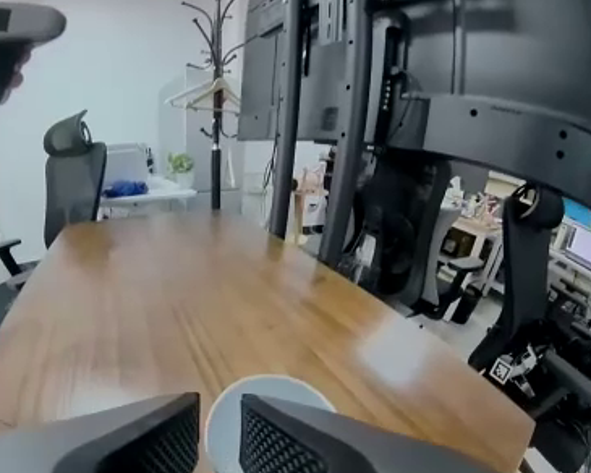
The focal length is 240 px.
Distance from camera: which is greater, the spot at x=76, y=93 or the spot at x=386, y=266?
Answer:
The spot at x=76, y=93, by depth.
Tell me how far it is between the spot at x=17, y=329 and the spot at x=76, y=93.
Answer:
Estimated: 2113 mm.
If I'm looking through this camera, how far away is the spot at x=352, y=141?
Answer:
467 mm from the camera.
